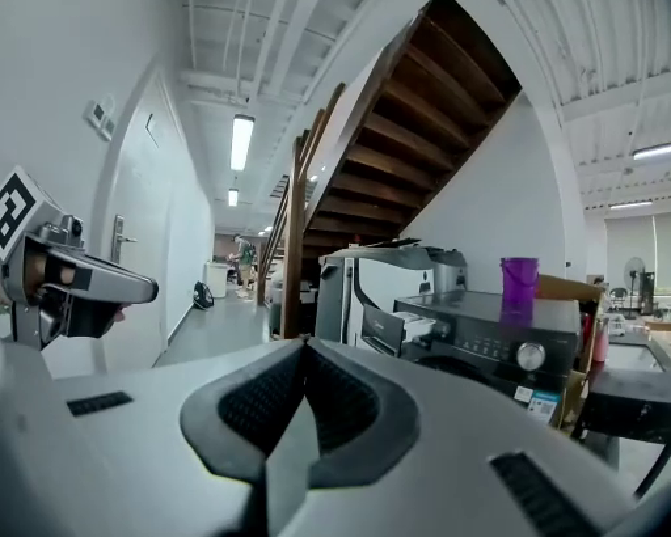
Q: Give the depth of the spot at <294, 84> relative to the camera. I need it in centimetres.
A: Around 136 centimetres.
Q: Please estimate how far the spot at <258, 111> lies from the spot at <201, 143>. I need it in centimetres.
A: Around 102 centimetres.
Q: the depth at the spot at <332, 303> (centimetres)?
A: Around 128 centimetres.
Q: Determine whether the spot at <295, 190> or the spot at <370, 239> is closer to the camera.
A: The spot at <295, 190>.
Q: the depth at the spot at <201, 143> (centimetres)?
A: Around 197 centimetres.
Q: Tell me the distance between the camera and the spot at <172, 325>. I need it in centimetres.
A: Around 179 centimetres.
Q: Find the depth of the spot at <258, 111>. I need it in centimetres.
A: Around 166 centimetres.
